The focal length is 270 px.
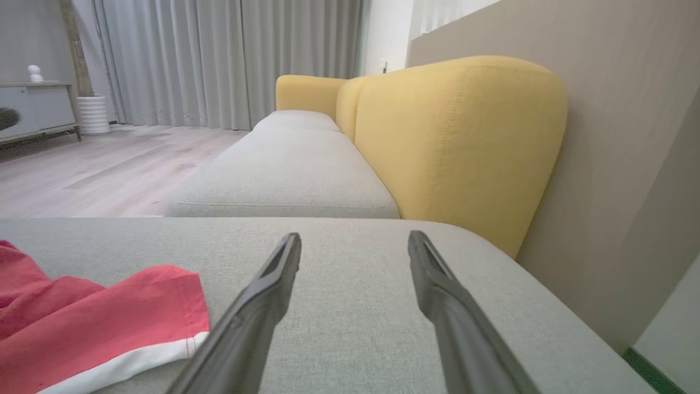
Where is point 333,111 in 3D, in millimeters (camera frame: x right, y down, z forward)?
(-174, -1072, 2682)

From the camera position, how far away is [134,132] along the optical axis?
286.0 centimetres

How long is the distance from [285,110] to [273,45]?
112.6cm

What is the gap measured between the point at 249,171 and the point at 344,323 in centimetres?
56.6

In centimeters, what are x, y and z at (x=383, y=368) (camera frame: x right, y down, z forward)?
(2.7, 12.2, 21.9)

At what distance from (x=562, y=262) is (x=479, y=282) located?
0.412 metres

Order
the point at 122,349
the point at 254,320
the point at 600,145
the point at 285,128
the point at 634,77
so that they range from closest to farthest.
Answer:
the point at 254,320, the point at 122,349, the point at 634,77, the point at 600,145, the point at 285,128

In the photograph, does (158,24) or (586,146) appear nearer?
(586,146)

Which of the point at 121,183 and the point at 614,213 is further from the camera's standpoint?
the point at 121,183

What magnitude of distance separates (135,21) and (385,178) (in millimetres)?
3812

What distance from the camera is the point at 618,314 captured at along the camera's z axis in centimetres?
55.5

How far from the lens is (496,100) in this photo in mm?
527

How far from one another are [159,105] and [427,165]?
386.8 centimetres

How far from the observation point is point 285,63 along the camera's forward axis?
3.269 m

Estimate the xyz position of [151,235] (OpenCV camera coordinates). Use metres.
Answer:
(-0.272, 0.022, 0.362)

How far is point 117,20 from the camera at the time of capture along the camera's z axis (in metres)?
2.816

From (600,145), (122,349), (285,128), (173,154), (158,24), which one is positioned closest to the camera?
(122,349)

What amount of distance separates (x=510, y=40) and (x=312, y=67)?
304.8 centimetres

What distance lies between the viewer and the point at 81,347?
0.189 metres

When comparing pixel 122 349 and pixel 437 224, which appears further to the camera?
pixel 437 224

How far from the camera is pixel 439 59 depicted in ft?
4.038

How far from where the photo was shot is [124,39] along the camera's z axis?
290.0 centimetres

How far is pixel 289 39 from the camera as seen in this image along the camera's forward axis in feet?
10.391
